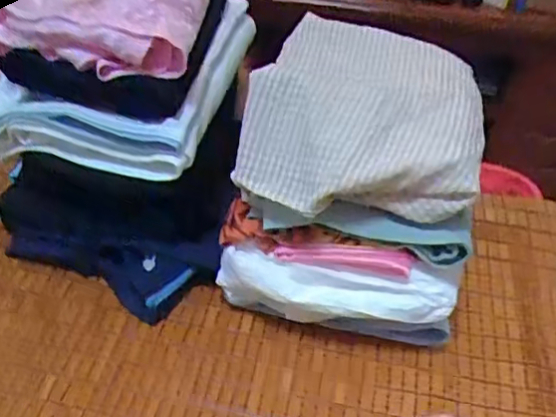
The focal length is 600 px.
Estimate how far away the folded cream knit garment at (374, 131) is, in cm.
60.1
